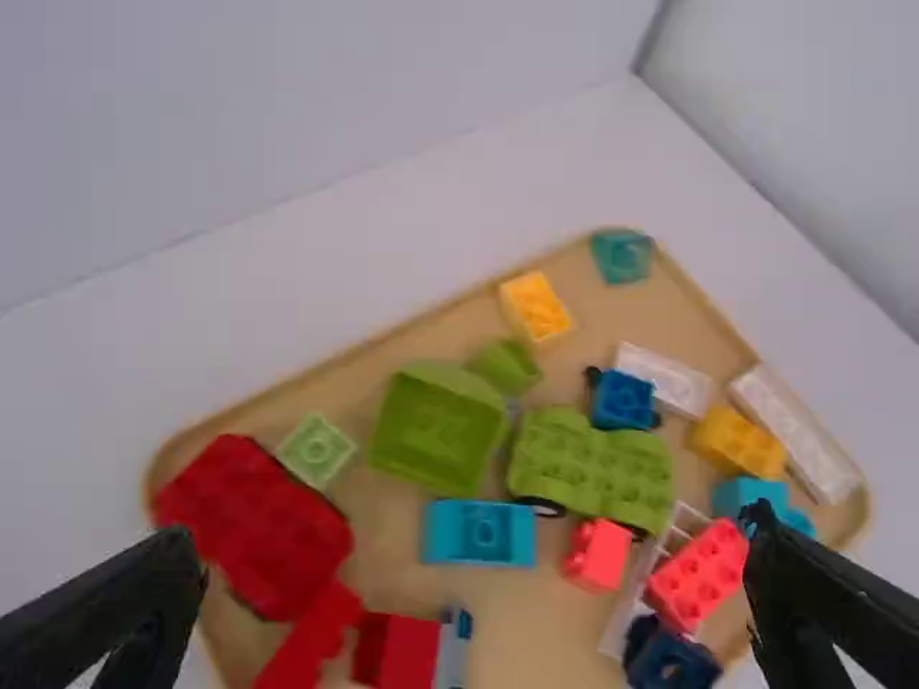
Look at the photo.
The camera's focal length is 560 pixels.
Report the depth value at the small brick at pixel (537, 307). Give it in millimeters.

Approx. 368 millimeters

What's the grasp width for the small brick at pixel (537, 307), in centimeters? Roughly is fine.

Approx. 4 centimeters

